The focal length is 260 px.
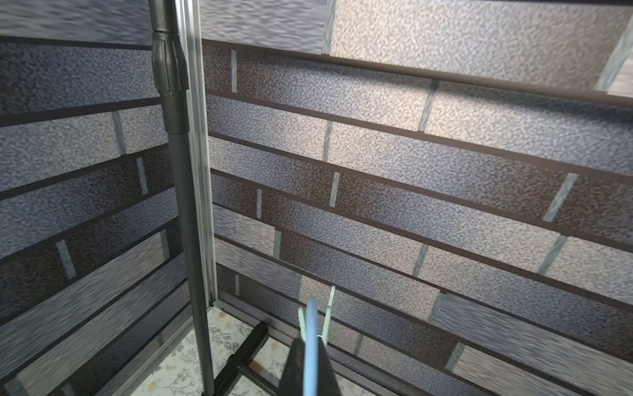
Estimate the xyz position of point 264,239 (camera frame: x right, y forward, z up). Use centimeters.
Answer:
(-12.9, 64.2, -9.5)

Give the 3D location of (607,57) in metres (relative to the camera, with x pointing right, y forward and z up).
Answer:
(0.343, 0.331, 0.155)

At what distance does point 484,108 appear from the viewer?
15.35 inches

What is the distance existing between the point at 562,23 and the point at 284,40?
0.371 m

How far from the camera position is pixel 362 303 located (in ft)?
1.962

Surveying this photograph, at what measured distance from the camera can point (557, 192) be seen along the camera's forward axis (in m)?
0.396

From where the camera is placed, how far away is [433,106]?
0.411 meters

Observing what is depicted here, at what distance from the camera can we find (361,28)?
0.403m

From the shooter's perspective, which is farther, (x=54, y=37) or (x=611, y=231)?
(x=611, y=231)

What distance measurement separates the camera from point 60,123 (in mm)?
356

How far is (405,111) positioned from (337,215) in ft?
0.723

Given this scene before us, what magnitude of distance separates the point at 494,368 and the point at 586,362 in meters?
0.136

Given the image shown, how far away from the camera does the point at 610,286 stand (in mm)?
414

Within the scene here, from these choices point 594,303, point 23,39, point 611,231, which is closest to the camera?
point 23,39

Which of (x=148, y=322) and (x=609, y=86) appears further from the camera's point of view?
(x=148, y=322)

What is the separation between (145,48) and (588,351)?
88.1cm

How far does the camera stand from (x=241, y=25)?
46.5 cm
